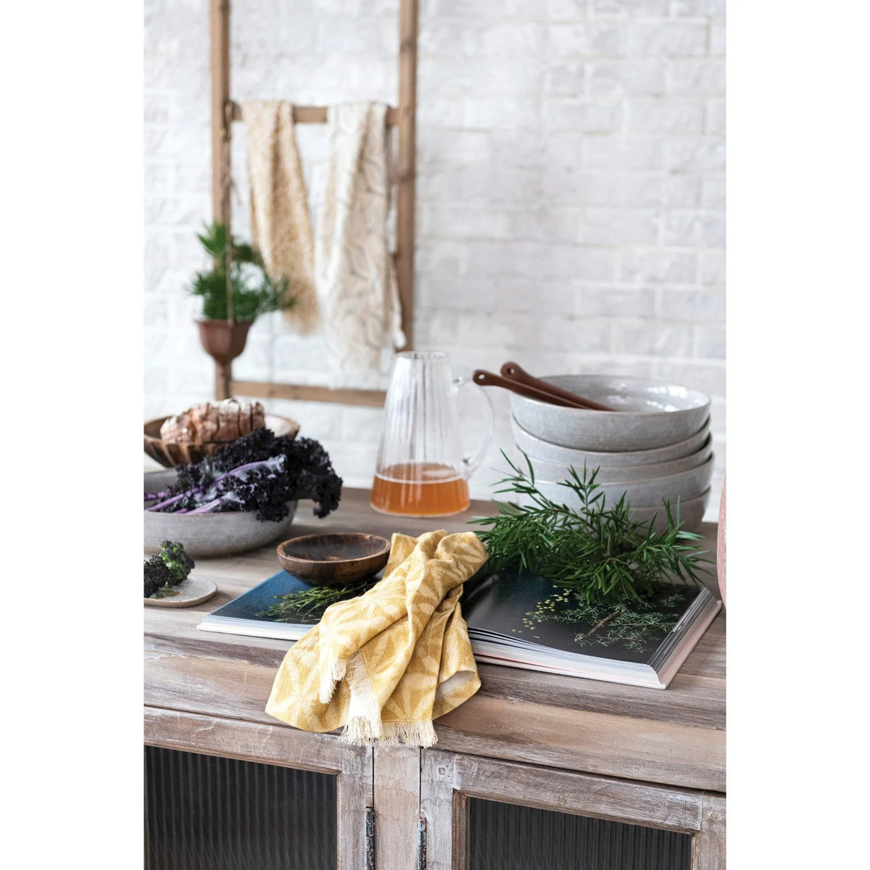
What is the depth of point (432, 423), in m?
1.172
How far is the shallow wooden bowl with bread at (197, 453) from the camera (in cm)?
119.0
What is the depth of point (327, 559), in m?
0.894
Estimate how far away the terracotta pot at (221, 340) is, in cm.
224.2
